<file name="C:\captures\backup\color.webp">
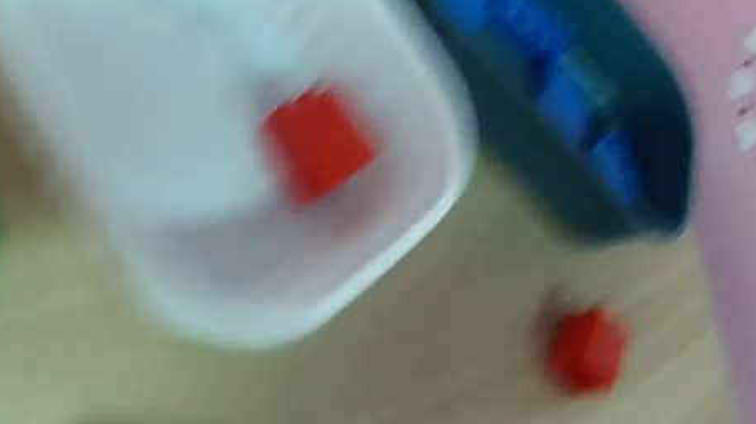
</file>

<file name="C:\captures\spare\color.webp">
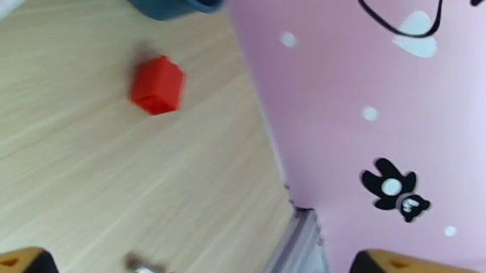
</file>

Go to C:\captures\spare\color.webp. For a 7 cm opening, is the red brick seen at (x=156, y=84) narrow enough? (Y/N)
Y

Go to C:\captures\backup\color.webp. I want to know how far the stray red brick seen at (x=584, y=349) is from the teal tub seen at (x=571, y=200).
Best guess: 8.4 cm.

